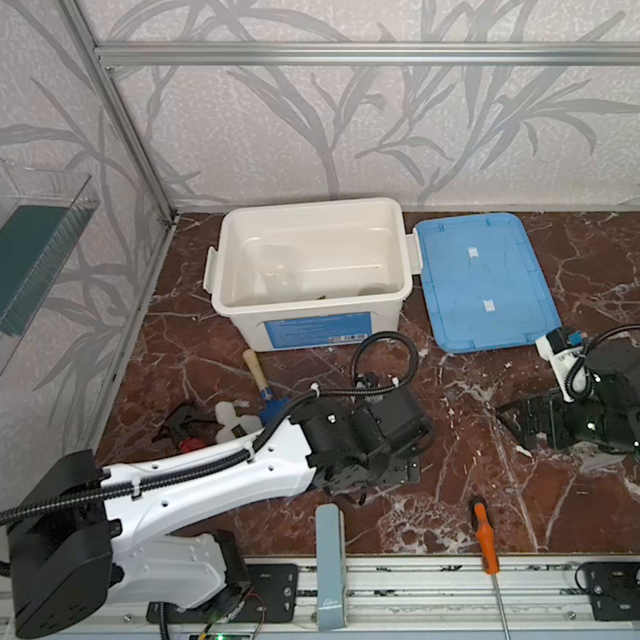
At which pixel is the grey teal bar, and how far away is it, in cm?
(331, 520), 76.1 cm
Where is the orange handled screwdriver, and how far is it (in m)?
(482, 516), 0.792 m
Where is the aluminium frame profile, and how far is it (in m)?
(114, 54), 0.957 m
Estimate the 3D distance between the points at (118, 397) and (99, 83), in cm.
56.9
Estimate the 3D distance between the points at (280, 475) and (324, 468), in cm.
4.7
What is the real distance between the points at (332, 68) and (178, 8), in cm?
27.7
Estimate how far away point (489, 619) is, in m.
0.742
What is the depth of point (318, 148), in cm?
115.6
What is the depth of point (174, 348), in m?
1.013
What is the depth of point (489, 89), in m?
1.055
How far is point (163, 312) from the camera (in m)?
1.066
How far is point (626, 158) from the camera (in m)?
1.188
